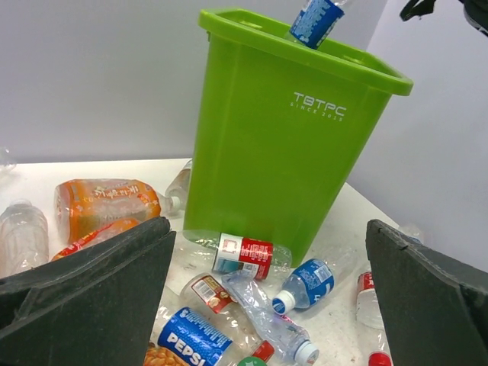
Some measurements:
(1) If a hand at the photo's centre reaches for the bottle at (23,239), does it go left or right?
Solution: Left
(2) To move the bottle at (23,239) toward the middle of the image, do I slide it left or right?
Solution: Right
